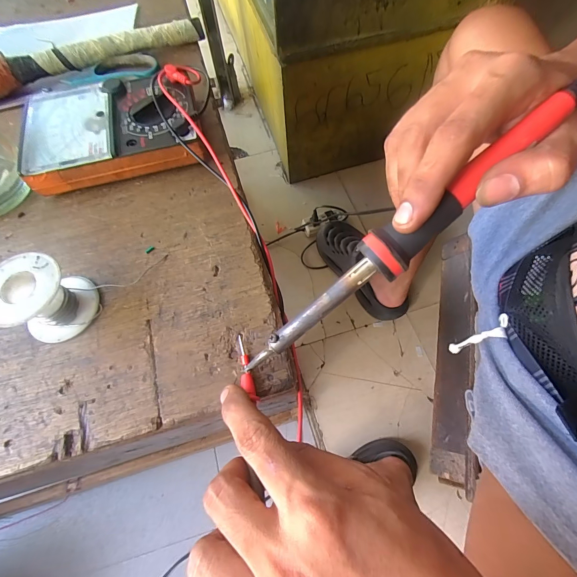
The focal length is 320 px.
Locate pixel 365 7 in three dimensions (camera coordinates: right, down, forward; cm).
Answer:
(13.8, -50.3, 57.0)

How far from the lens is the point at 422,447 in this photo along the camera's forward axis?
2.057ft

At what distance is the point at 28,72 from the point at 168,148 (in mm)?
219

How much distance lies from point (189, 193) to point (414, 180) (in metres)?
0.195

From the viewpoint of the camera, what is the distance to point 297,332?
194 millimetres

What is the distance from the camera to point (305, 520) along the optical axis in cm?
12.7

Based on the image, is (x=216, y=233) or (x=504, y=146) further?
(x=216, y=233)

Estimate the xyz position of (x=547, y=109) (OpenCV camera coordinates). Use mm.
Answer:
(128, -89, 158)

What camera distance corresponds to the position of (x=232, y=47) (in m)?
1.322

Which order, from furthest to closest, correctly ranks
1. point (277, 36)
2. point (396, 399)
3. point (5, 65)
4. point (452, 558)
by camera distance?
point (396, 399) → point (277, 36) → point (5, 65) → point (452, 558)

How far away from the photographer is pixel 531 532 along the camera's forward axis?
25.2cm

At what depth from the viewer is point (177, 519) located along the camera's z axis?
0.735 meters

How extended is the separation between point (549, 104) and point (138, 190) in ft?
0.957

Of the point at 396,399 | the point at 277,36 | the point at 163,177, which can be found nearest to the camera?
the point at 163,177

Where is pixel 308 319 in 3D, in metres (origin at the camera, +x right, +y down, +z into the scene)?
(0.012, 0.019, 0.190)

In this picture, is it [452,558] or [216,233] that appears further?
[216,233]

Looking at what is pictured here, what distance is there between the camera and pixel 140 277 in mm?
245

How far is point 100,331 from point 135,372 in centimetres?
4.3

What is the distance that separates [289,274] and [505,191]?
0.648 metres

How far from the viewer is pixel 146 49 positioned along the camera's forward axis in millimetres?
362

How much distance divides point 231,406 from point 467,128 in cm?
18.3

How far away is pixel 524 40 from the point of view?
1.249 feet

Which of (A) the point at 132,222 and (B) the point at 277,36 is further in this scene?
(B) the point at 277,36
